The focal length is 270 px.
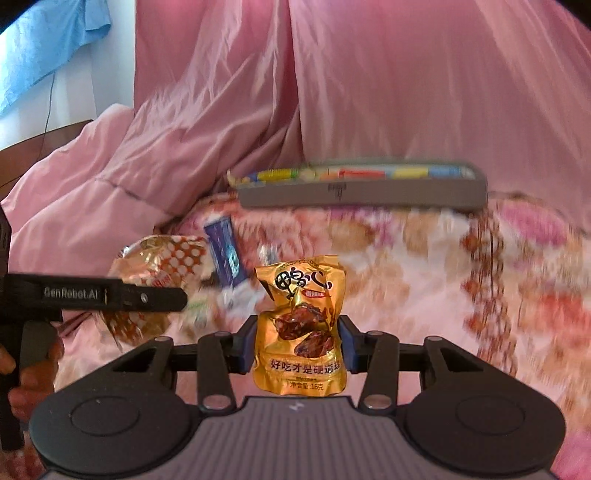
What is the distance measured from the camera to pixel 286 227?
0.35 metres

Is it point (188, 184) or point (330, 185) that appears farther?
point (188, 184)

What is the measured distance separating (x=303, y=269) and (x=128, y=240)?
0.35 metres

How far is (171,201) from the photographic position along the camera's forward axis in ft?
1.39

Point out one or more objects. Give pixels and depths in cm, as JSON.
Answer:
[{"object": "flowered bedspread", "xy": [425, 259], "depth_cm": 27.3}, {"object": "grey tray", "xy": [362, 188], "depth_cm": 30.9}, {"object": "blue packet", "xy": [225, 255], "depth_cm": 35.3}, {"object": "small gold pouch", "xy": [301, 325], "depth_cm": 12.1}]

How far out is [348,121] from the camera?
50.1cm

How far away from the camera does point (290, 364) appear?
11.3 centimetres

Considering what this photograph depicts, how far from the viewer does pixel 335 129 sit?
521mm

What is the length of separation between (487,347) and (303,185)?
0.28 metres

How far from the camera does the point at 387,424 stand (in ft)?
0.16

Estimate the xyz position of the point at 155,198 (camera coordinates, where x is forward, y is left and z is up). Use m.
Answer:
(0.408, 0.238, 0.096)

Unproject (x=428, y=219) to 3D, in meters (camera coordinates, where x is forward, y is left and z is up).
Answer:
(0.275, -0.143, 0.040)

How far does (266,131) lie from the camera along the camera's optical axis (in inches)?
21.56

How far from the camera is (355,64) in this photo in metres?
0.43

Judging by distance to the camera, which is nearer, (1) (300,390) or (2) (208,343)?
(2) (208,343)

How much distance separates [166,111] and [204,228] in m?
0.53

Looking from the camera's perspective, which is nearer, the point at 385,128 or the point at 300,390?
the point at 300,390

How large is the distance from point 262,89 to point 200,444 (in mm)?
667
